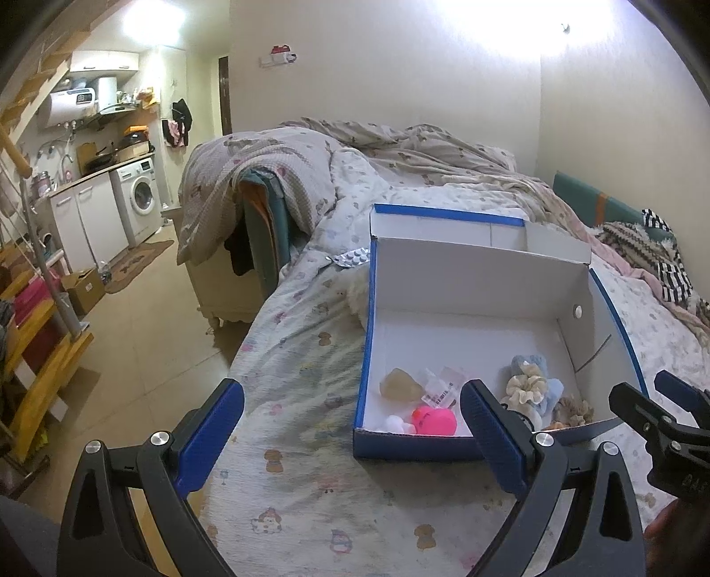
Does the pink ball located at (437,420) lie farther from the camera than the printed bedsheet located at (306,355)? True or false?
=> false
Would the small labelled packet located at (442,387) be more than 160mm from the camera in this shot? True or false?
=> true
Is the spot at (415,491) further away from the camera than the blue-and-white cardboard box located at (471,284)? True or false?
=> false
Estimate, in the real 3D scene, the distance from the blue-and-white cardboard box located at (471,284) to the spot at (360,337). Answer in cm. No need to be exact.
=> roughly 18cm
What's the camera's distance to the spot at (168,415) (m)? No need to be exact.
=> roughly 0.76m
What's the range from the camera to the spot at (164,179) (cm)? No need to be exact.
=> roughly 225cm
